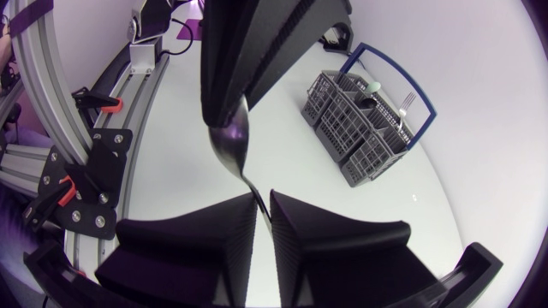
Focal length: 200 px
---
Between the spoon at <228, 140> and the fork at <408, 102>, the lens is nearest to the spoon.
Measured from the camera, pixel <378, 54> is 30.4 centimeters away.
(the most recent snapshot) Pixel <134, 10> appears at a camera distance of 23.8 centimeters.
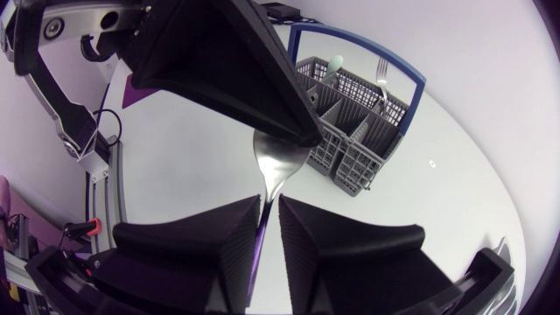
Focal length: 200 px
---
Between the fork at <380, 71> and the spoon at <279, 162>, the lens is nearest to the spoon.
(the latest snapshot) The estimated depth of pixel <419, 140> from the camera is 38.1 centimeters.
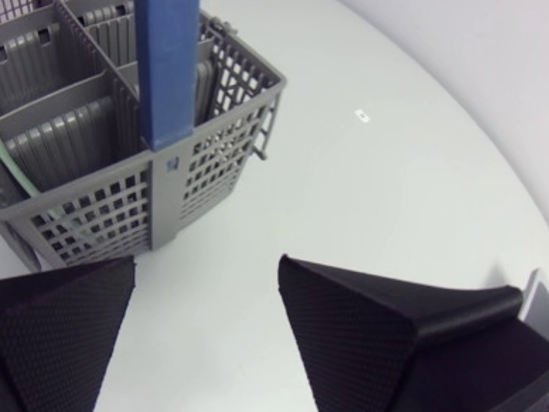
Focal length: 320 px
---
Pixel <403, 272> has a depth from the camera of 27.5 centimeters.
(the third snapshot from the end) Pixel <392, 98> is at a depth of 74.4 centimeters.
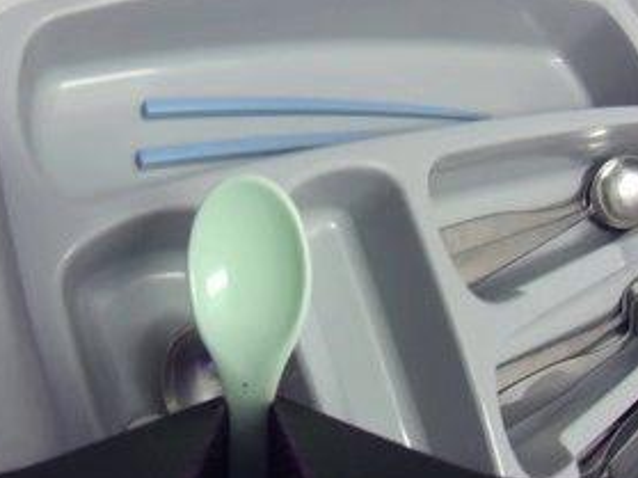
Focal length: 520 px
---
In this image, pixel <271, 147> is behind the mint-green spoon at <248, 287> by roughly 10.3 centimeters.
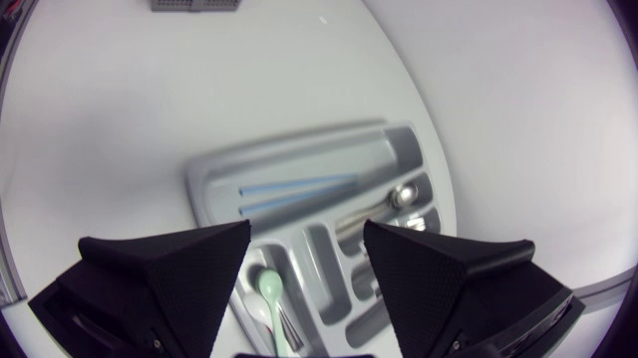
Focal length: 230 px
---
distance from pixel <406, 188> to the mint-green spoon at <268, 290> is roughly 27.6 centimeters
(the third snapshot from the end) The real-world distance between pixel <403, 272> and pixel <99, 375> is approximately 26.1 centimeters.
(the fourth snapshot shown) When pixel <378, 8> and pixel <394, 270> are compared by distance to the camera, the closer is pixel <394, 270>.
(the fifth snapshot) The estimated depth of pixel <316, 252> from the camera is 24.7 centimeters.
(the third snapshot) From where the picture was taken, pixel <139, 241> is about 18.7 centimeters away.
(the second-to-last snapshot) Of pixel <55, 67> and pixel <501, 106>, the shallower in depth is pixel <55, 67>.
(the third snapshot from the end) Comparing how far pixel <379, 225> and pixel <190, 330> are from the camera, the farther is pixel <379, 225>.
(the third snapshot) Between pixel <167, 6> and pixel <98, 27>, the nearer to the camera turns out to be pixel <167, 6>.
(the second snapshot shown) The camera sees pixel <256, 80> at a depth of 7.7 centimeters.
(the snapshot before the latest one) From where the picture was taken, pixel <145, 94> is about 18.8 centimeters away.
